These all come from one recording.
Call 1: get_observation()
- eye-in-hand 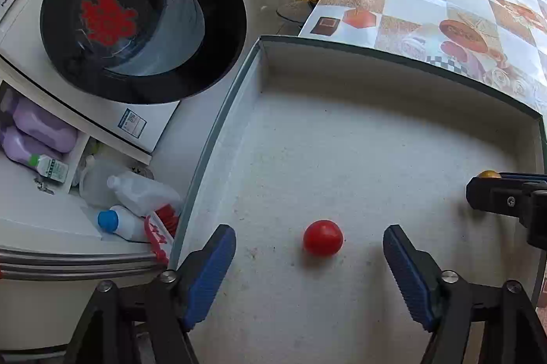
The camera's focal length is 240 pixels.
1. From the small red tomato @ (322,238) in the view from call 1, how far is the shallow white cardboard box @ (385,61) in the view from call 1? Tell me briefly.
11.1 cm
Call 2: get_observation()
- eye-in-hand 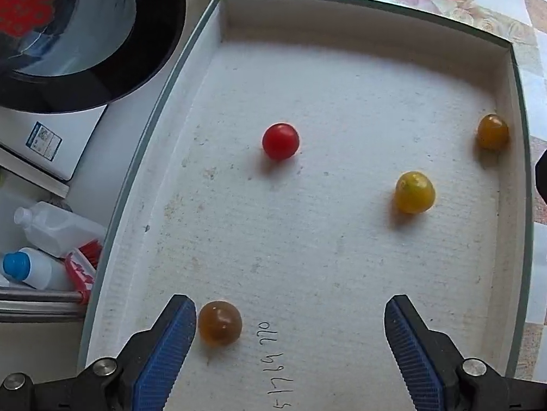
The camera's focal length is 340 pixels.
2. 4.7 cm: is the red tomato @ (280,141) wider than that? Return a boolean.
False
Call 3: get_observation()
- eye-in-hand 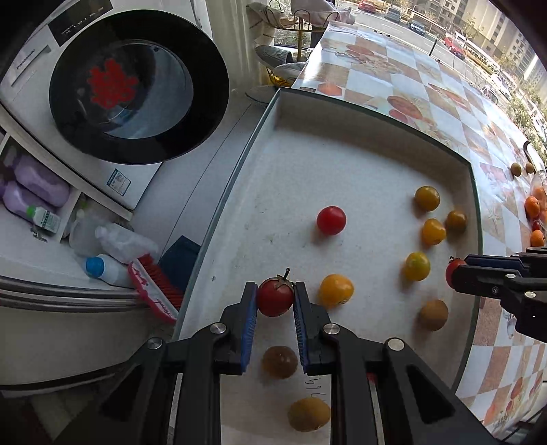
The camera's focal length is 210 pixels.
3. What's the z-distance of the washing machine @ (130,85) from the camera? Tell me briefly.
Maybe 27.9 cm.
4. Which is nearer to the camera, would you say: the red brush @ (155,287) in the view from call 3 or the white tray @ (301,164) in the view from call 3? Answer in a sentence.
The white tray is nearer the lens.
